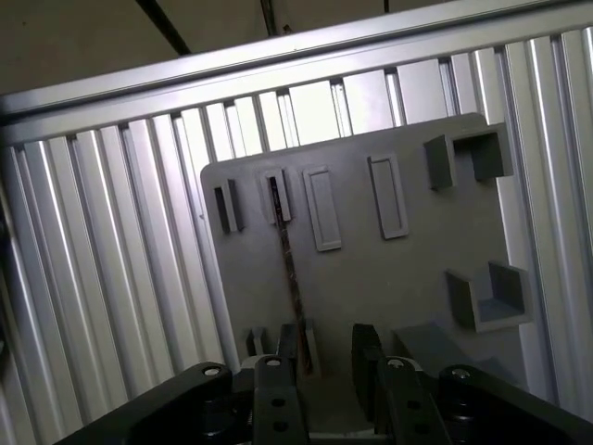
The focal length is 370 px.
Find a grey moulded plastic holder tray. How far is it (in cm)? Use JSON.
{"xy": [491, 301], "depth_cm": 25.9}
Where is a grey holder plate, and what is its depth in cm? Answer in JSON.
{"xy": [387, 209], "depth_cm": 25.5}
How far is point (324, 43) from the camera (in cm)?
25.9
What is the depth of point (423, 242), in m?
0.261
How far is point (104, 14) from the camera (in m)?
1.033
